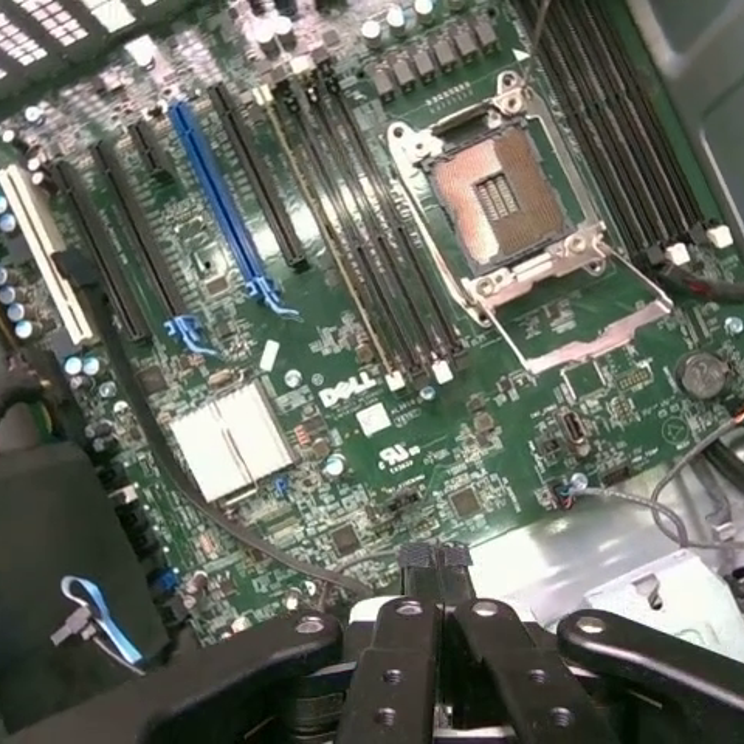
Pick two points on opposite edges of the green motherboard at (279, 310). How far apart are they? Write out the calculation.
True size ≈ 26.6 cm
Opposite edges: (83, 408), (596, 154)
Size in pixels = √((596 - 83)² + (408 - 154)²) = 572 px
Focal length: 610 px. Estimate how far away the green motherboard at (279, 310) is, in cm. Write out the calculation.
Distance = focal length × true size / size in pixels = 610 × 26.6 / 572 = 28.4 cm
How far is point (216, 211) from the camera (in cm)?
27.5
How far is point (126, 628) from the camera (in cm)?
23.5
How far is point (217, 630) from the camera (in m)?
0.287
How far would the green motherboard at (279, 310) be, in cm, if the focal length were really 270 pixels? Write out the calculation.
Distance = focal length × true size / size in pixels = 270 × 26.6 / 572 = 12.6 cm
